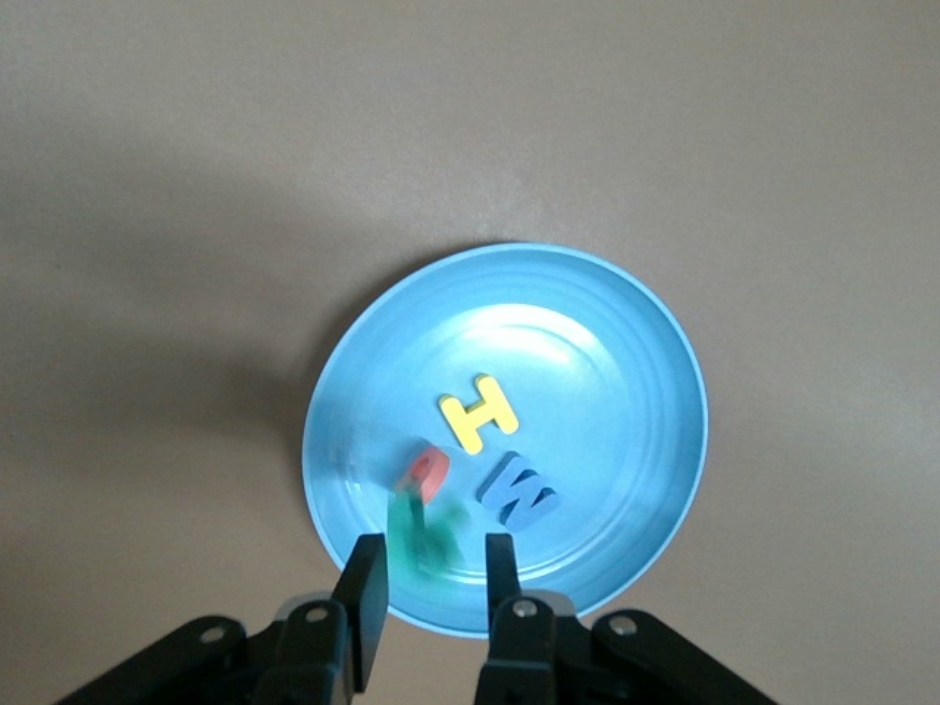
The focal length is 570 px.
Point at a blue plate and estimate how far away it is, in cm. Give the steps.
Pixel: (617, 369)
Edge pixels: (302, 484), (704, 391)
Apparent size = √((704 − 302)² + (484 − 391)²) = 413 px
Physical size ≈ 19.5 cm
Depth = focal length × physical size ÷ apparent size = 570 × 19.5 ÷ 413 = 26.9 cm
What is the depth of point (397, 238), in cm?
26.1
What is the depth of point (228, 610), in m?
0.281
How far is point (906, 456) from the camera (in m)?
0.347
